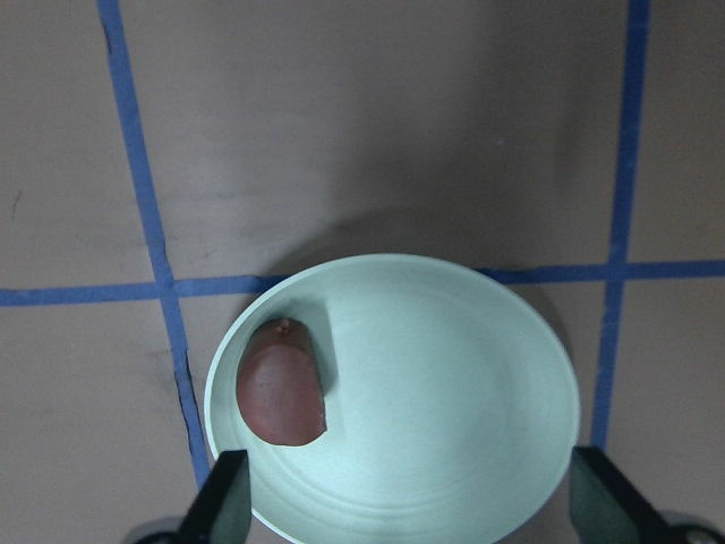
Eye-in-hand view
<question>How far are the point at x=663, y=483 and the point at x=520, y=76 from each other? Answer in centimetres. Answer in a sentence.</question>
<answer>The 3D distance between the point at x=663, y=483 and the point at x=520, y=76 comes to 26.2 cm.</answer>
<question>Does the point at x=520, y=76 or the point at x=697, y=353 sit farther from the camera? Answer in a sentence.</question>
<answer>Out of the point at x=520, y=76 and the point at x=697, y=353, the one further from the camera is the point at x=697, y=353.</answer>
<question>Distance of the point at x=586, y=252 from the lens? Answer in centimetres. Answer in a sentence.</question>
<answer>The depth of the point at x=586, y=252 is 27.5 cm.</answer>
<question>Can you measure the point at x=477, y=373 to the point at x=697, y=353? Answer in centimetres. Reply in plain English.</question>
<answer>Straight-line distance, the point at x=477, y=373 to the point at x=697, y=353: 12.3 cm.</answer>
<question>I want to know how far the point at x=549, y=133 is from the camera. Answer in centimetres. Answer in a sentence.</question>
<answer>The point at x=549, y=133 is at a depth of 25.5 cm.</answer>
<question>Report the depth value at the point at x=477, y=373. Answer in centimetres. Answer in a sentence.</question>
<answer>The depth at the point at x=477, y=373 is 29.6 cm.</answer>
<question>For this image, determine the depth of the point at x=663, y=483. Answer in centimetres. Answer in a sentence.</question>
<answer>In this image, the depth of the point at x=663, y=483 is roughly 32.5 cm.</answer>
